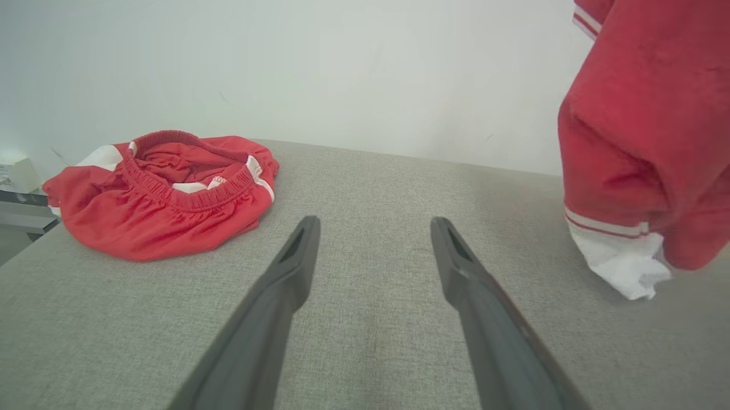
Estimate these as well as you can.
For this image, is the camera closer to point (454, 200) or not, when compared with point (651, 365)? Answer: No.
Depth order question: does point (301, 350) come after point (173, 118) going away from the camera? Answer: No.
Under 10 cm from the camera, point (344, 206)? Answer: No.
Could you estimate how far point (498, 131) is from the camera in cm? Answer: 59.2
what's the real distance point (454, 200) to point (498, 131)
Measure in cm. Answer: 36.8
